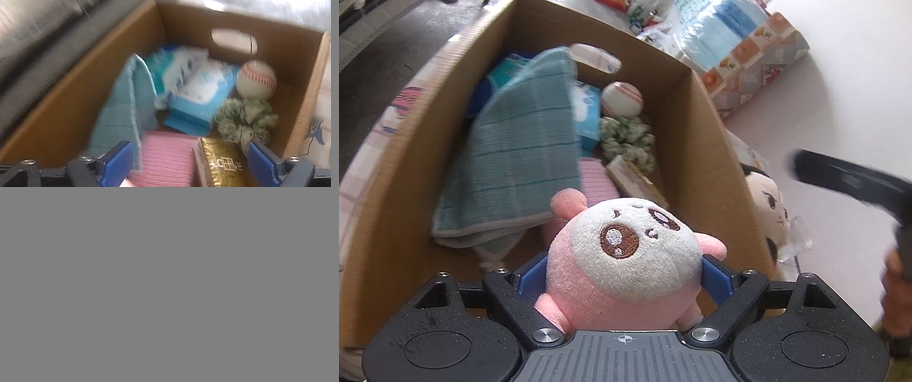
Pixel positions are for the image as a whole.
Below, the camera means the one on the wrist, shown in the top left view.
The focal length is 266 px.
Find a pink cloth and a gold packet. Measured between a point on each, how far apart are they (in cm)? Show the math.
Pink cloth: pixel (165, 171), depth ≈ 29.5 cm
Gold packet: pixel (223, 171), depth ≈ 28.3 cm
Difference across the image ≈ 6.6 cm
Depth difference = 29.5 − 28.3 = 1.2 cm
Distance = √(difference across the image² + depth difference²) = √(6.6² + 1.2²) = 6.7 cm
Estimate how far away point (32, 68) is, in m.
0.63
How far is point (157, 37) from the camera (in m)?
0.45
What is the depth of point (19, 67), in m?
0.58
